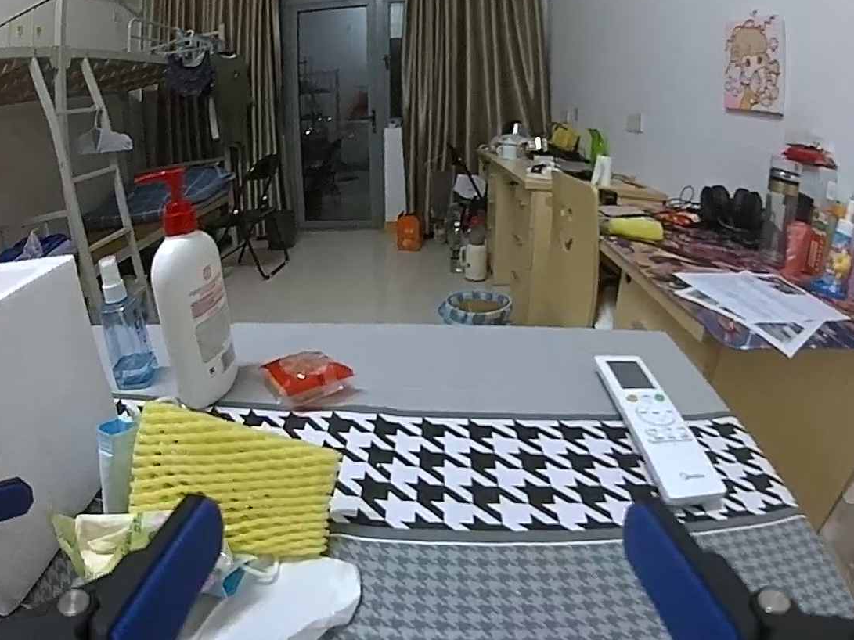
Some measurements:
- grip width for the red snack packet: 65 mm
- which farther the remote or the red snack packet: the red snack packet
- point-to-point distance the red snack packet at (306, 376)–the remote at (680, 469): 294 mm
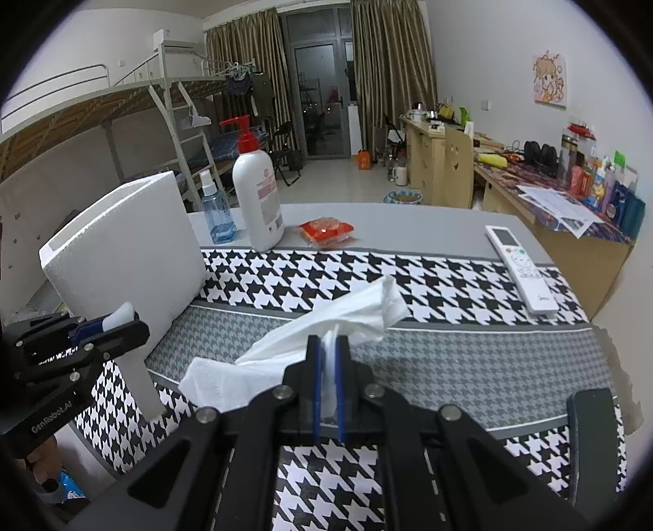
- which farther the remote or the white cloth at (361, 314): the remote
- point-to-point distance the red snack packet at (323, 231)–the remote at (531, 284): 292 mm
